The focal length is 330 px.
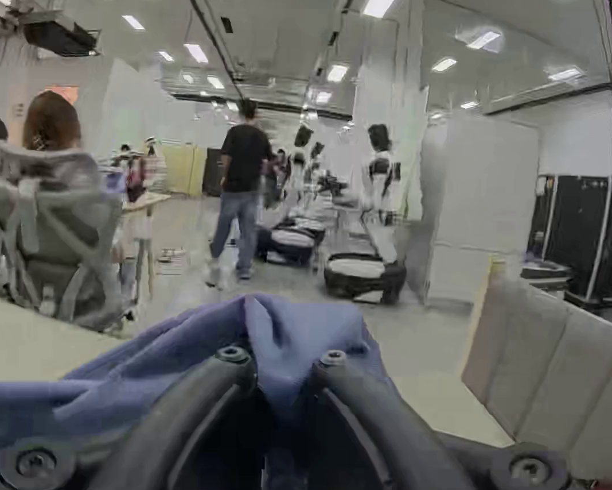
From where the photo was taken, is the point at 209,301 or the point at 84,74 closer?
the point at 209,301

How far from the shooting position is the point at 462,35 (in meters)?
5.374

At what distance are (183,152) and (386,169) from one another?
17.642ft

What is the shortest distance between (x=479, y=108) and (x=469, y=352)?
7128 mm

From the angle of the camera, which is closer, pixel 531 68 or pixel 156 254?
pixel 156 254

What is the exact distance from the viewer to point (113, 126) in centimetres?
562.2

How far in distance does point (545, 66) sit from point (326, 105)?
18.236 ft

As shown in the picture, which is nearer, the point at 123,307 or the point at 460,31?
the point at 123,307

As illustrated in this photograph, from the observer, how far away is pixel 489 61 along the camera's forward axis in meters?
5.733

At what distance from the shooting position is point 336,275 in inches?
106.71

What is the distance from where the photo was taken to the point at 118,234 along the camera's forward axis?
36.30 inches

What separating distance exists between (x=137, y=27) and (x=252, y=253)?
249.79 inches

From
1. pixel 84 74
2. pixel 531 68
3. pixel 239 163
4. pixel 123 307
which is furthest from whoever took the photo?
pixel 531 68

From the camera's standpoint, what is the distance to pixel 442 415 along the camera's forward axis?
2.407 ft

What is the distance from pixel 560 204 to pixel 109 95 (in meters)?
7.748

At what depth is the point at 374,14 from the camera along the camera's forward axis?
3.642 metres

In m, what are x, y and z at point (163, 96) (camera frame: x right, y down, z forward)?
(-3.376, -3.414, 6.657)

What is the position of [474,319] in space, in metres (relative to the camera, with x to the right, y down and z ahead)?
(0.507, 0.237, 0.902)

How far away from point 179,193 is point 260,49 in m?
4.145

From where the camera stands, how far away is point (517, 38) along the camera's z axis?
5252 mm

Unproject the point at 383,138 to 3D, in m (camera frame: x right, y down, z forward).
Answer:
(0.669, -0.888, 2.628)

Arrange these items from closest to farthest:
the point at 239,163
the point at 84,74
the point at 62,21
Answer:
the point at 239,163, the point at 62,21, the point at 84,74

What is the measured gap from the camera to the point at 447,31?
5.344 m
